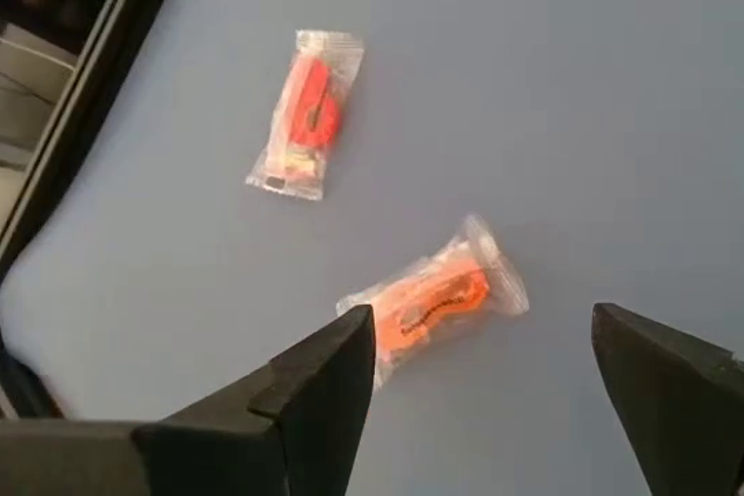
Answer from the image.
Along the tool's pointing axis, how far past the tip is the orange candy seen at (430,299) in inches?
Approximately 1.6 inches.

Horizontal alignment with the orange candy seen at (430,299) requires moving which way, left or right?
My answer: left.

